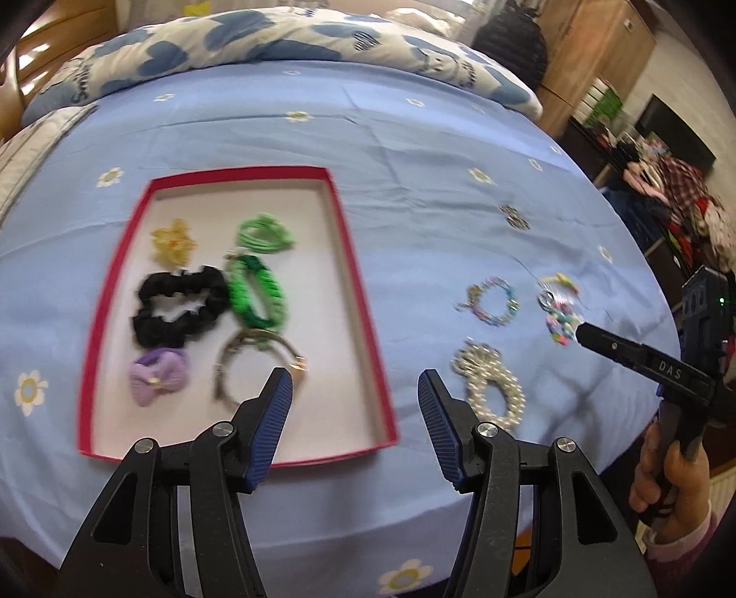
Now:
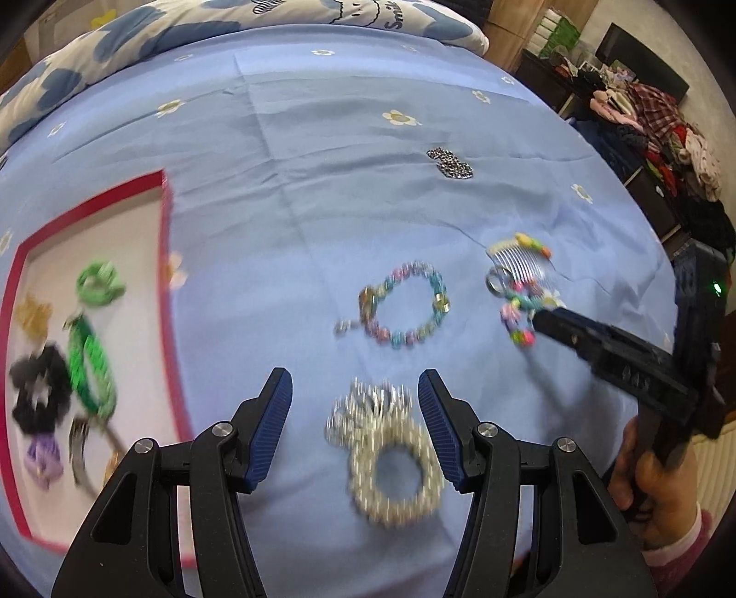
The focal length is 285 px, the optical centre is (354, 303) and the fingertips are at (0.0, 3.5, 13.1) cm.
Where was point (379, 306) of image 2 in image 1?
[480, 298]
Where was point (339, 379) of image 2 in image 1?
[459, 335]
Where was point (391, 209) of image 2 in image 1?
[482, 241]
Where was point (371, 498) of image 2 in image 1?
[483, 409]
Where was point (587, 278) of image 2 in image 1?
[601, 311]
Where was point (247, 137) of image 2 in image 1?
[377, 163]
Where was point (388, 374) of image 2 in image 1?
[487, 339]
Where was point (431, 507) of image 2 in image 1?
[515, 422]
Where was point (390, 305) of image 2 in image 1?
[485, 299]
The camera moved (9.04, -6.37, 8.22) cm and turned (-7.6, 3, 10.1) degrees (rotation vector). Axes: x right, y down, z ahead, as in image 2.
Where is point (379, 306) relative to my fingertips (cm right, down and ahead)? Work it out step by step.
In image 1: (480, 298)
Lens distortion: too large to triangulate
Depth ≈ 19.0 cm
Right of the camera = (x - centre x) * depth / focal length = (379 - 354) * 19.0 / 285 = 1.7 cm
Down from the camera = (y - centre y) * depth / focal length = (306 - 303) * 19.0 / 285 = 0.2 cm
Offset = (right, down, depth) - fingertips = (1.7, 0.2, 19.0) - (0.0, 3.5, 13.1) = (1.7, -3.3, 5.9) cm
Between the fingers? no
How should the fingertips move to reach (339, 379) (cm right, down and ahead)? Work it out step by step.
In image 1: (459, 335)
Lens distortion: too large to triangulate
Depth ≈ 16.3 cm
Right of the camera ≈ -0.9 cm
Down from the camera ≈ 4.5 cm
Offset = (right, down, depth) - fingertips = (-0.9, 4.5, 16.3) - (0.0, 3.5, 13.1) = (-0.9, 1.0, 3.2) cm
Between the fingers? no
